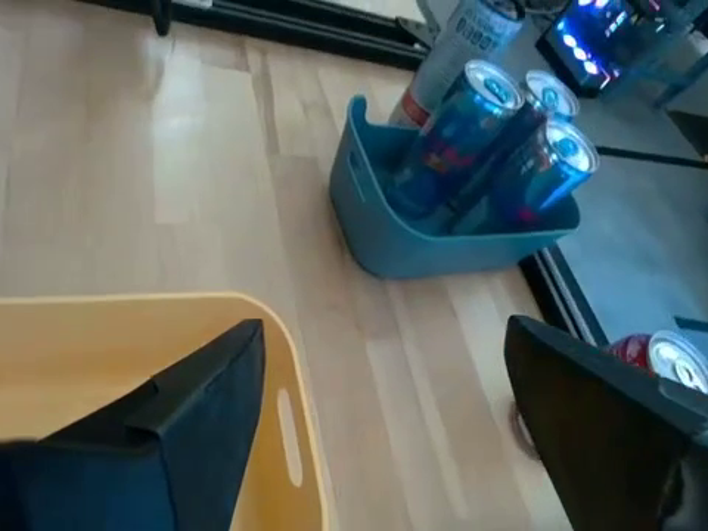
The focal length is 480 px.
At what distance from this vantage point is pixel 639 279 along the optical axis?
82.06 inches

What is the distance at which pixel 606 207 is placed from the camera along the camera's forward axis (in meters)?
2.317

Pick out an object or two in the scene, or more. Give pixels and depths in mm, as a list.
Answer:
- blue bin (452, 221): 444 mm

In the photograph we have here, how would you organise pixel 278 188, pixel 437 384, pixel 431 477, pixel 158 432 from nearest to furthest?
pixel 158 432 < pixel 431 477 < pixel 437 384 < pixel 278 188

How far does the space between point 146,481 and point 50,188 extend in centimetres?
33.7

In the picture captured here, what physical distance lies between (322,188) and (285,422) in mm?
237

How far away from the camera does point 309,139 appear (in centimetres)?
45.9

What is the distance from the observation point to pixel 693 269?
2331 mm

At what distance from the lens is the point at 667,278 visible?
218.9 centimetres

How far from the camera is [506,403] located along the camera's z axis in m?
0.381

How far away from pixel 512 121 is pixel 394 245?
0.452 ft

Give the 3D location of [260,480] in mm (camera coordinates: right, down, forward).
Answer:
(-53, 121, 266)

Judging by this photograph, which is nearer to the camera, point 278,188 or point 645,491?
point 645,491

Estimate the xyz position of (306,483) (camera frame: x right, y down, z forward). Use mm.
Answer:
(-23, 102, 222)

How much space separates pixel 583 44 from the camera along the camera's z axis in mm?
2910

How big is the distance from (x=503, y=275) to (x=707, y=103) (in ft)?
14.505

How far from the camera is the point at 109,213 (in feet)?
1.086

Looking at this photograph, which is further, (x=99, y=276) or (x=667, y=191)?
(x=667, y=191)
